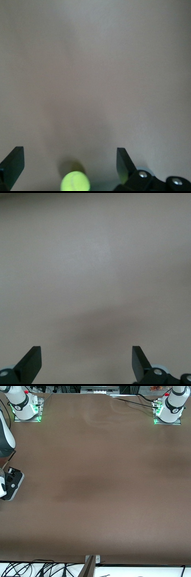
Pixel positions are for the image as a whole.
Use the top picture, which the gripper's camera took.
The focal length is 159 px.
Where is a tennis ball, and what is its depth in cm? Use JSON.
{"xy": [75, 183], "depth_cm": 36.2}
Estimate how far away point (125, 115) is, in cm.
37.8
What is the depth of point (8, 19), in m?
0.366
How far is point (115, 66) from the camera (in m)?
0.361
